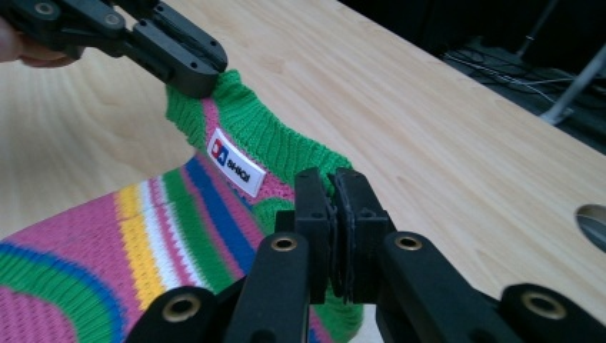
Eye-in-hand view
how much behind the green rib @ (272, 135) is the surface at (565, 229)
Tell me briefly.
The surface at (565, 229) is 9.0 cm farther back.
Between the white label @ (236, 162) and the surface at (478, 235), which is further from where the shot was taken? Tell me briefly.
the surface at (478, 235)
distance from the green rib @ (272, 135) to the white label @ (236, 162)? Tell me briefly.
I get 2.0 cm.
